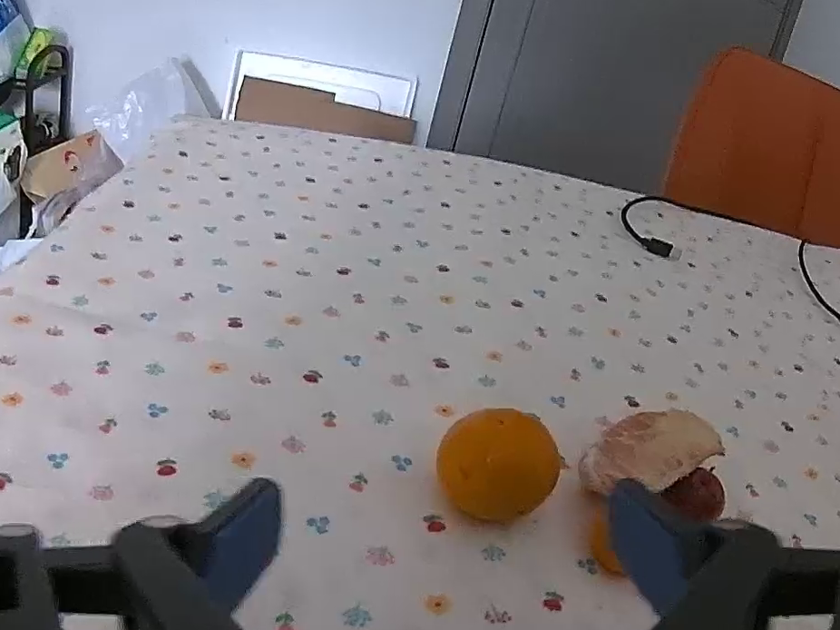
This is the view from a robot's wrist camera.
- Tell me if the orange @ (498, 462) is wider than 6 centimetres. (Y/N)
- N.
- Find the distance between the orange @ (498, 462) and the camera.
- Close to 205 millimetres.
